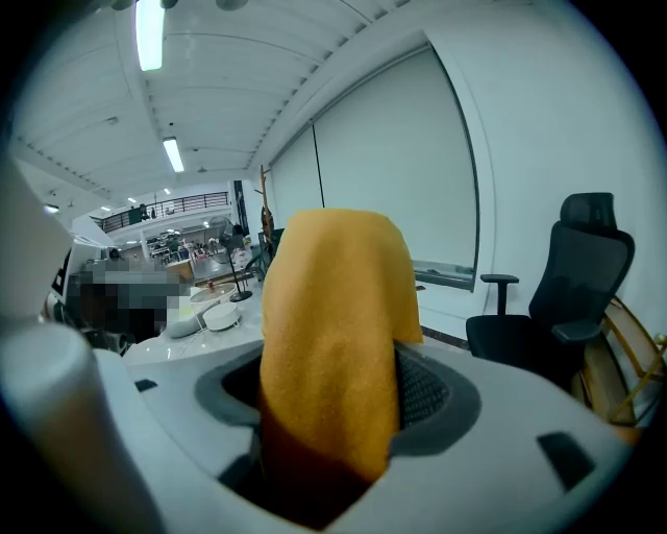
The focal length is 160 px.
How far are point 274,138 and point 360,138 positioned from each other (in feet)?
5.997

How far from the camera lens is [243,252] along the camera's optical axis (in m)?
3.536

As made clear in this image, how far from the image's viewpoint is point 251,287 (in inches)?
114.29

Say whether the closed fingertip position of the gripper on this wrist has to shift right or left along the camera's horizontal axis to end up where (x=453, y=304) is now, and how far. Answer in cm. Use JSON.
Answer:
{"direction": "right", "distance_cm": 91.2}

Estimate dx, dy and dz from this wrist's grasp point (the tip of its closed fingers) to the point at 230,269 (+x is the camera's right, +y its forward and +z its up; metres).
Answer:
(-2.499, 3.410, -0.025)

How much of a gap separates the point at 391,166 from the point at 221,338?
2398 mm

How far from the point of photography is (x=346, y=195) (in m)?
1.706

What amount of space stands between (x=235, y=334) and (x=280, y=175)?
9.454 ft

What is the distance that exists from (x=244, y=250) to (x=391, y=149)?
12.572ft

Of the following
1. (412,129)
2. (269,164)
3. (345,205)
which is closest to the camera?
(412,129)

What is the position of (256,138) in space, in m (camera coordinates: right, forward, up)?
(-1.436, 2.351, 2.450)

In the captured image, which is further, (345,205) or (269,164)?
(269,164)

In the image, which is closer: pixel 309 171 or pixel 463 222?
pixel 463 222

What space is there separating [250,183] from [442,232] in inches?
185.97

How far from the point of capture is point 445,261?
1.094 m

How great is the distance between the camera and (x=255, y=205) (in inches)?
154.41

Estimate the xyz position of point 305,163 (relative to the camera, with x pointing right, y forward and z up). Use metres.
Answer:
(-0.396, 2.119, 1.559)

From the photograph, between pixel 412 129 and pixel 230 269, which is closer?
pixel 412 129

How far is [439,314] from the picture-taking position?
104.1 cm

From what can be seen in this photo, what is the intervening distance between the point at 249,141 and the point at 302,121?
136.2 centimetres

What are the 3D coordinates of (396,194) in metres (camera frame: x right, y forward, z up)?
(0.566, 1.260, 0.633)

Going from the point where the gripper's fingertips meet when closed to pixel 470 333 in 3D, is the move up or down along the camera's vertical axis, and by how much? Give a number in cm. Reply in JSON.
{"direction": "down", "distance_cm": 28.5}

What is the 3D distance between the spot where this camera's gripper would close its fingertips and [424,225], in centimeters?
134.8

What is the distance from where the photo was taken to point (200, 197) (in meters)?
5.509

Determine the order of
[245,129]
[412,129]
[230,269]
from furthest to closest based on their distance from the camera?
1. [230,269]
2. [245,129]
3. [412,129]

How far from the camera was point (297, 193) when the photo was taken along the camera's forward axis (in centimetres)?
250.3

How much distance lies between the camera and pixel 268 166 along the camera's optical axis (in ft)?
10.184
